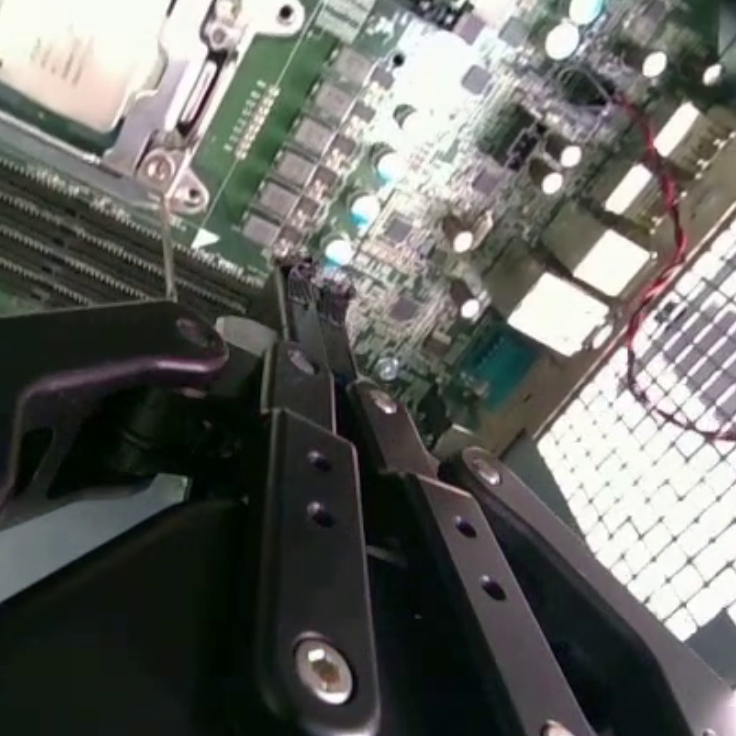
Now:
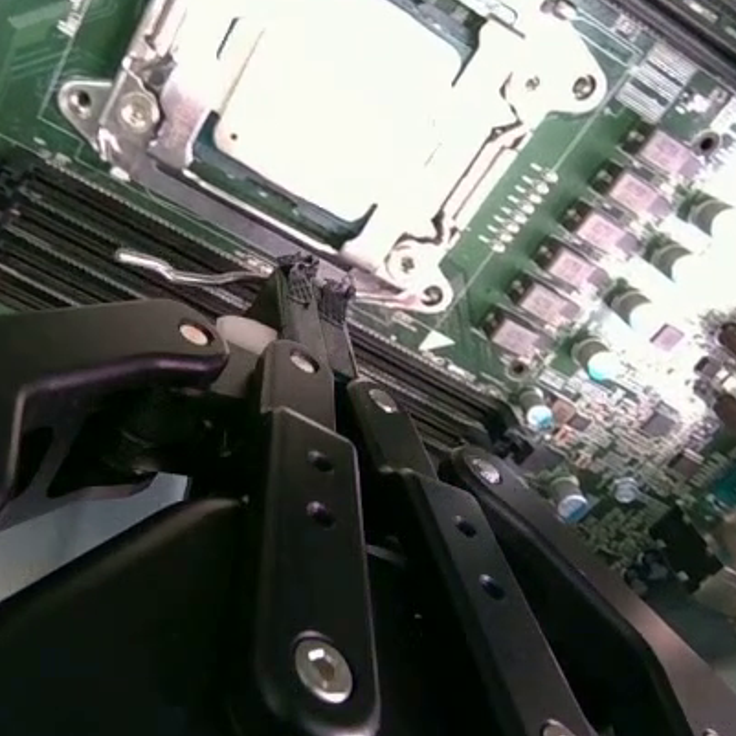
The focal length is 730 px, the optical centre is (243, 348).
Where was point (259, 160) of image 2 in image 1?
[25, 84]
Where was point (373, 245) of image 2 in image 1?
[127, 152]
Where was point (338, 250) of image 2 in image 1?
[101, 159]
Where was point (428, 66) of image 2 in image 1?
[146, 0]
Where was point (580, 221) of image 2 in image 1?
[298, 127]
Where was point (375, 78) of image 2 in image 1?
[105, 10]
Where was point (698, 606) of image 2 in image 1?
hidden
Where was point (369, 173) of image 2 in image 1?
[114, 91]
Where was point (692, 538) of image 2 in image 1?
[440, 407]
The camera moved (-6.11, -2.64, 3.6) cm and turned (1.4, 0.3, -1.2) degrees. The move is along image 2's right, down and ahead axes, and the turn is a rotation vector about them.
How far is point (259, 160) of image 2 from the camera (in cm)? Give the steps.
Match in image 1: (25, 84)
Lens distortion: small
Without the rotation = (25, 84) rotated by (-1.4, -0.3, 1.2) degrees = (28, 99)
Shift in x = 28 - 259 = -231 px
Pixels from centre = 28 - 243 = -215 px
Depth = (focal length · move right - pixels from centre · move ahead) / shift = (730 · (-6.11) - (-215) · 3.6) / (-231) = (-4460.3 - (-774)) / (-231) = -3686.3 / (-231) = 16.0 cm
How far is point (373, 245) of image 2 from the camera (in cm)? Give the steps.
Match in image 1: (127, 152)
Lens distortion: small
Without the rotation = (127, 152) rotated by (-1.4, -0.3, 1.2) degrees = (128, 168)
Shift in x = 128 - 373 = -245 px
Pixels from centre = 128 - 243 = -115 px
Depth = (focal length · move right - pixels from centre · move ahead) / shift = (730 · (-6.11) - (-115) · 3.6) / (-245) = (-4460.3 - (-414)) / (-245) = -4046.3 / (-245) = 16.5 cm
